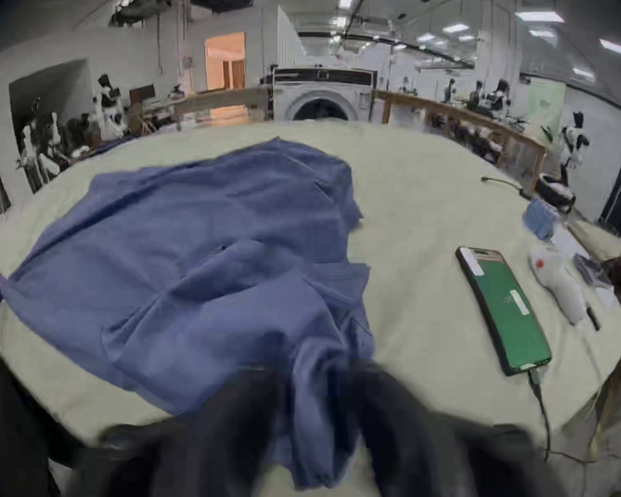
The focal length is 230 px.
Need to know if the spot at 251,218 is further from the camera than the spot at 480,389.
yep
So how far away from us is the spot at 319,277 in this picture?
6.6 inches
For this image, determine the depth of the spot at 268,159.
13.3 inches
